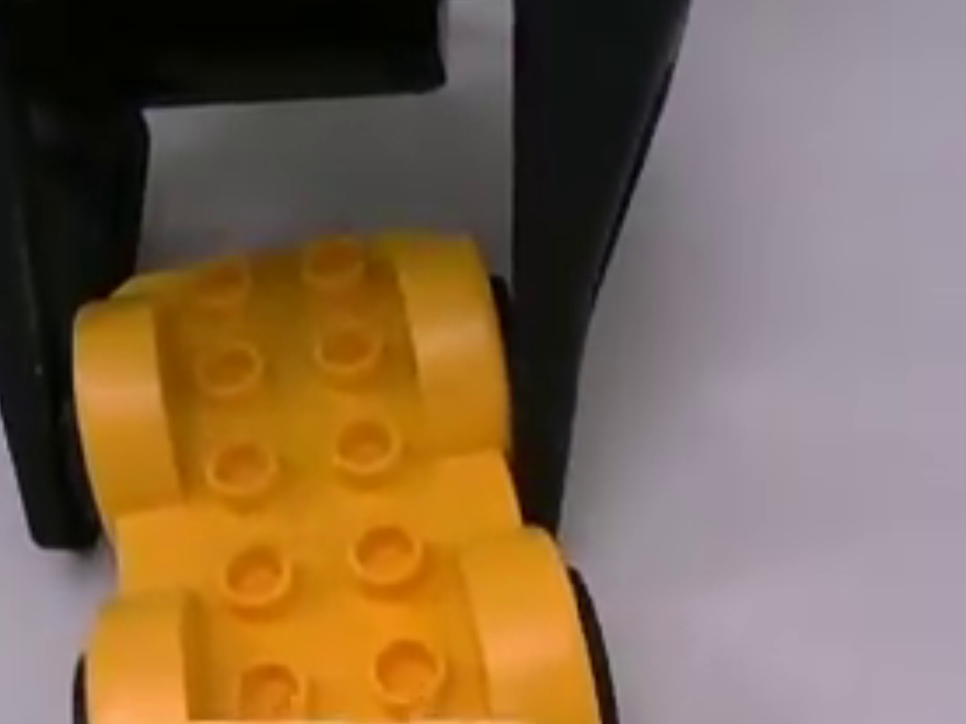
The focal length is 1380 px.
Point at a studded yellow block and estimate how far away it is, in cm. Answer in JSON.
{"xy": [292, 410], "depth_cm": 17.9}
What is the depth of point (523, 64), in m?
0.157
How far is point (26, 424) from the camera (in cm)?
18.2
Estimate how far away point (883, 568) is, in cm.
18.2
